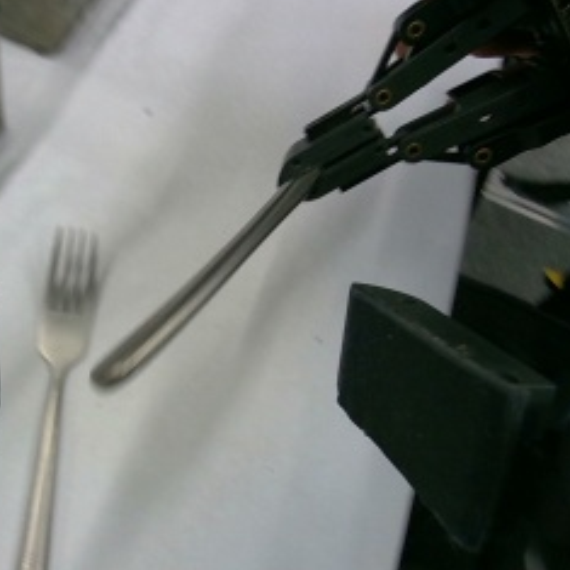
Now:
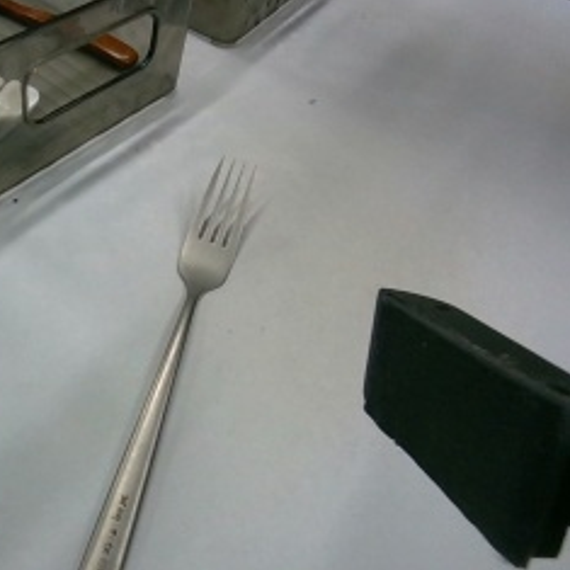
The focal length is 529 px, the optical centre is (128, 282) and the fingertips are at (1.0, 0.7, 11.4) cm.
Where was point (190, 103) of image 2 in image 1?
[23, 139]
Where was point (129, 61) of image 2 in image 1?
out of view
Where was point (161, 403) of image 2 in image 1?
[45, 498]
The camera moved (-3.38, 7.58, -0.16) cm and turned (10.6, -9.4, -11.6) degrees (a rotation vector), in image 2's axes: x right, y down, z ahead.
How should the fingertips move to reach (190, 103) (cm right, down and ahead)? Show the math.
Match in image 1: (23, 139)
Lens distortion: small
Without the rotation = (23, 139) rotated by (-10.6, 9.4, 11.6) degrees = (132, 232)
Parallax in y = 232 − 103 = 129 px
Pixels from centre = 232 − 282 = -50 px
Depth = (focal length × move down − pixels from centre × move ahead) / parallax = (529 × 7.58 − (-50) × (-0.16)) / 129 = (4009.82 − 8) / 129 = 4001.82 / 129 = 31.0 cm
Right of the camera = (x − centre x) × depth / focal length = (190 − 128) × 31.0 / 529 = 3.6 cm
Down from the camera = (y − centre y) × depth / focal length = (103 − 282) × 31.0 / 529 = -10.5 cm
From the fingertips = (right, down, depth) − fingertips = (3.6, -10.5, 31.0) − (1.0, 0.7, 11.4) = (2.6, -11.2, 19.6) cm
Between the fingers? no
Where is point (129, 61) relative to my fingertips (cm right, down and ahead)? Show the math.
Match in image 1: out of view, so can't triangulate
Depth ≈ 31.2 cm
Right of the camera = (x − centre x) × depth / focal length = (129 − 128) × 31.2 / 529 = 0.1 cm
Down from the camera = (y − centre y) × depth / focal length = (61 − 282) × 31.2 / 529 = -13.0 cm
From the fingertips = (right, down, depth) − fingertips = (0.1, -13.0, 31.2) − (1.0, 0.7, 11.4) = (-0.9, -13.7, 19.8) cm
Between the fingers? no
